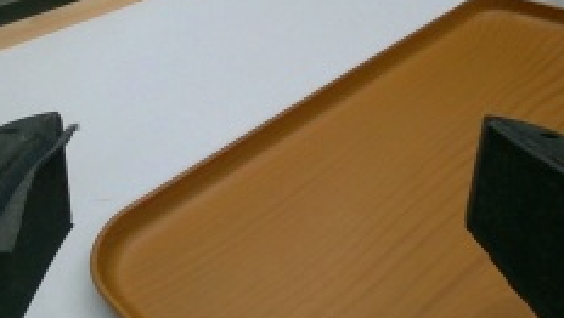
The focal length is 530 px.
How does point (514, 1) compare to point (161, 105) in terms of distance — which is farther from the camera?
point (514, 1)

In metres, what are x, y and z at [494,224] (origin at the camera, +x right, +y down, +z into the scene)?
(0.036, 0.011, 0.097)

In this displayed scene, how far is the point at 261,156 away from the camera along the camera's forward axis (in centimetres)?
28.3

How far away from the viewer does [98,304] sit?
21.1 cm

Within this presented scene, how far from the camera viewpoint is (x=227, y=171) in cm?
27.0

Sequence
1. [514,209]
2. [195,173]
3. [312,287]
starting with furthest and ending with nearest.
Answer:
1. [195,173]
2. [312,287]
3. [514,209]

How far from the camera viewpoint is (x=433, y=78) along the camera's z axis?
0.350 m

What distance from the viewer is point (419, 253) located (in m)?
0.235

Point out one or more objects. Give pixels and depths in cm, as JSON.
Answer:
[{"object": "tray", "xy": [431, 192], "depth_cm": 26.5}]

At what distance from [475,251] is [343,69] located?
0.169 metres

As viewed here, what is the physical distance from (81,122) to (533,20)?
0.336 meters

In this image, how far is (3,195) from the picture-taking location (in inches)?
2.83

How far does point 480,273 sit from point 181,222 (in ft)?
0.420

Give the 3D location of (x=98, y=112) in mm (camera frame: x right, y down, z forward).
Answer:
(-115, -29, 319)

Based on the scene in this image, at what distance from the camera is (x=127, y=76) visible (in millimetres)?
355

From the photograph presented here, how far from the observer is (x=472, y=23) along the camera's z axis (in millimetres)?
413

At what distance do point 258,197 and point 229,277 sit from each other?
50 mm

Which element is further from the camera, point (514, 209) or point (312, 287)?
point (312, 287)
